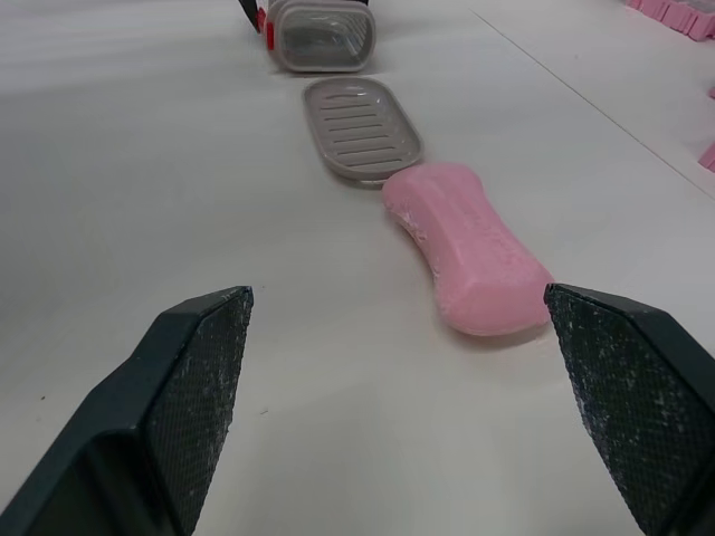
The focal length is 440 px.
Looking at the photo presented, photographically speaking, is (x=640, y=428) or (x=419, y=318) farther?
(x=419, y=318)

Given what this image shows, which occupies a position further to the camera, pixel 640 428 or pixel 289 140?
pixel 289 140

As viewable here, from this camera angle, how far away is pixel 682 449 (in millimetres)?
61

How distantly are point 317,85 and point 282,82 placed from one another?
0.03m

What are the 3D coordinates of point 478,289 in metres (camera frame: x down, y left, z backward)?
(0.008, -0.045, -0.165)

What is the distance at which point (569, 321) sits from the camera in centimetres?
9.2

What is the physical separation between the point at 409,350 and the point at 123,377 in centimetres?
12.5

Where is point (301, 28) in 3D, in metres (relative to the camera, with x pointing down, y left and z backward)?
(-0.171, 0.042, -0.308)

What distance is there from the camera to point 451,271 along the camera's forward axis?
0.17m

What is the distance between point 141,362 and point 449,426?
110mm

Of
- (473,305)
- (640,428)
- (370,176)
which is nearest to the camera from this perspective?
(640,428)

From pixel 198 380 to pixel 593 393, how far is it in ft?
0.24

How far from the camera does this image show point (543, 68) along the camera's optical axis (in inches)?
14.03

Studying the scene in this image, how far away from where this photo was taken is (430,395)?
0.16 metres

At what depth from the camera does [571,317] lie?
0.09 meters

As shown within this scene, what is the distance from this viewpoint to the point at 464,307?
165 mm

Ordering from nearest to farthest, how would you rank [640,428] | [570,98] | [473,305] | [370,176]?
1. [640,428]
2. [473,305]
3. [370,176]
4. [570,98]

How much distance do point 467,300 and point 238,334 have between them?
9.8 cm

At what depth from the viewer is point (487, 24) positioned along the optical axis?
15.69 inches

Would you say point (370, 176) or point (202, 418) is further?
point (370, 176)

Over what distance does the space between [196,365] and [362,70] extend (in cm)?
30.1

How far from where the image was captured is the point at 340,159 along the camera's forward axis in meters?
0.24

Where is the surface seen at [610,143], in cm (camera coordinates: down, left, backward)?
(-8.5, -17.0, -29.4)
